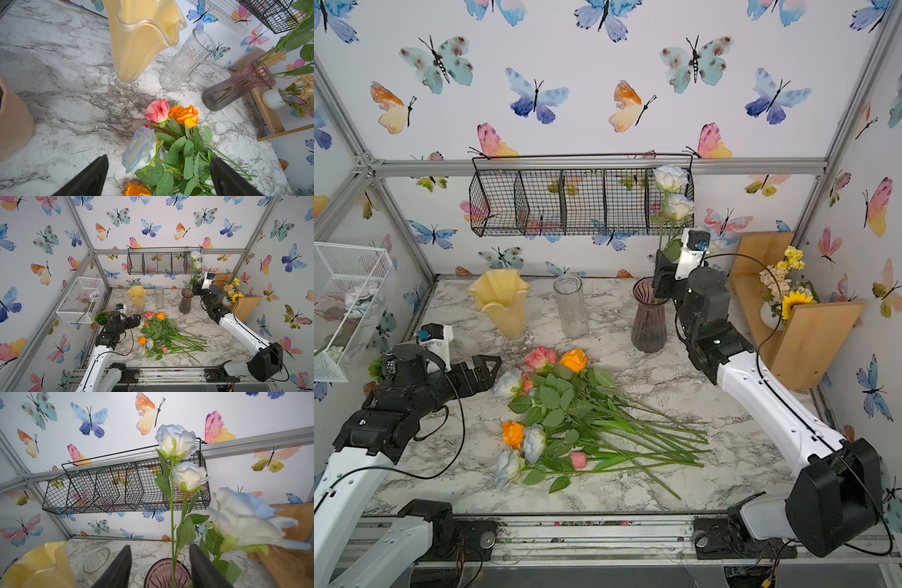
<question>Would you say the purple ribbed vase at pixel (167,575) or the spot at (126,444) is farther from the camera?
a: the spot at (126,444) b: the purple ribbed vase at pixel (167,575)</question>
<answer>a</answer>
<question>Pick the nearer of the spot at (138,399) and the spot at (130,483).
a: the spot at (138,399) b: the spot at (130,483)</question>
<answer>a</answer>
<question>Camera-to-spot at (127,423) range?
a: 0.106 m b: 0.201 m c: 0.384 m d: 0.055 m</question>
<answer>c</answer>
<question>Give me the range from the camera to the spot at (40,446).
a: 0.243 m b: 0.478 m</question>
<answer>b</answer>
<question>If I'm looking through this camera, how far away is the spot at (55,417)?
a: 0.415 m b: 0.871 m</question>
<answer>a</answer>
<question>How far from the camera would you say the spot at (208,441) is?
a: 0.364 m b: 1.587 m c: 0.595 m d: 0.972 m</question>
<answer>a</answer>
